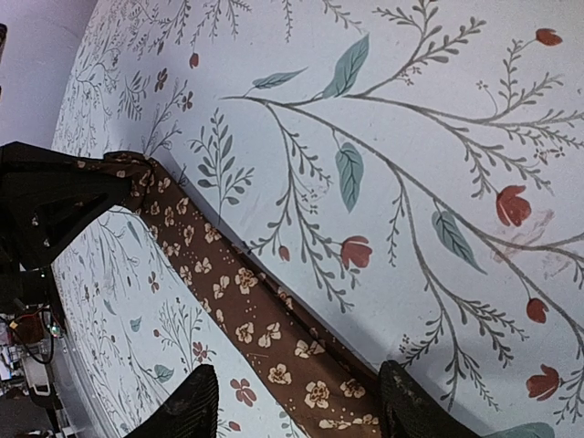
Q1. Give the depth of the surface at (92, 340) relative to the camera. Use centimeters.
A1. The depth of the surface at (92, 340) is 29.0 cm.

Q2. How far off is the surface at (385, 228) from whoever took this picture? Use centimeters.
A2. The distance from the camera to the surface at (385, 228) is 9.7 cm.

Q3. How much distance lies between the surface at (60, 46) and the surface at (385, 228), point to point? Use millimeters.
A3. The surface at (385, 228) lies at a distance from the surface at (60, 46) of about 640 mm.

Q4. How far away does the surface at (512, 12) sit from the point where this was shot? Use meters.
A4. The range from the camera to the surface at (512, 12) is 0.068 m.

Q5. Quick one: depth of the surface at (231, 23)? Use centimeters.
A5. Along the camera's viewing axis, the surface at (231, 23) is 14.4 cm out.

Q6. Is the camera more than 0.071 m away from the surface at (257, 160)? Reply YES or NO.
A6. YES

